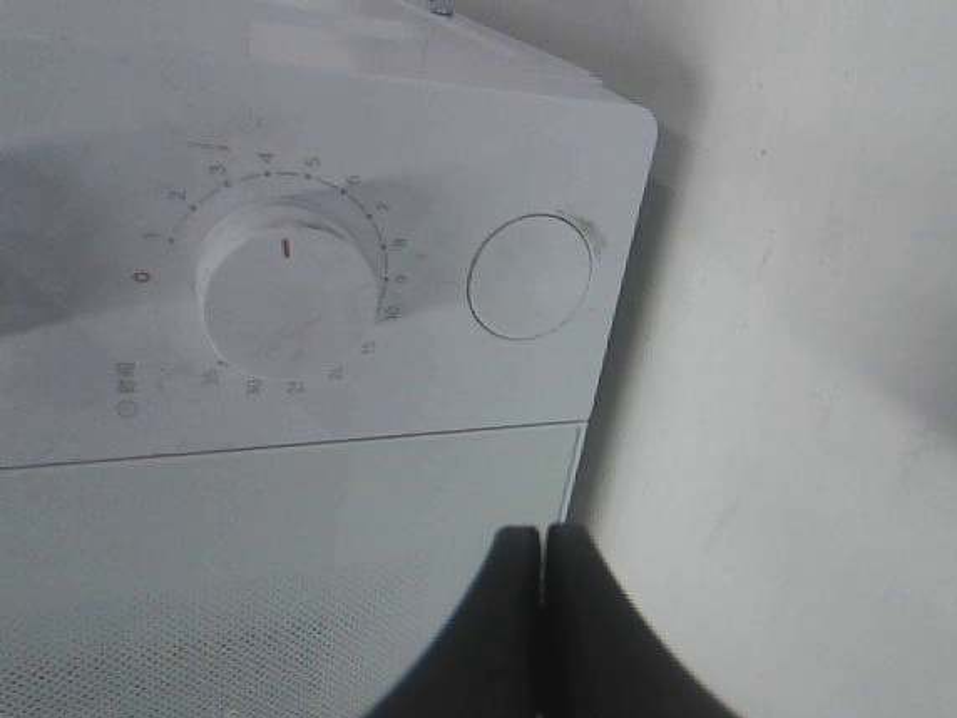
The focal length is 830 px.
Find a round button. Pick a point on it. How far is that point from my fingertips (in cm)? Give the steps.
Where the fingertips would meet: at (536, 587), depth ≈ 12.0 cm
Round button: at (531, 276), depth ≈ 21.9 cm
Ahead = object depth − fingertip depth = 21.9 − 12.0 = 9.9 cm
Right of the fingertips ≈ -0.1 cm
Down from the fingertips ≈ -5.6 cm
Distance = √(ahead² + right² + down²) = √(9.9² + (-0.1)² + (-5.6)²) = 11.4 cm
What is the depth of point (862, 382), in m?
0.177
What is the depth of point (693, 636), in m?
0.231
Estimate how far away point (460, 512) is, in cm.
24.8
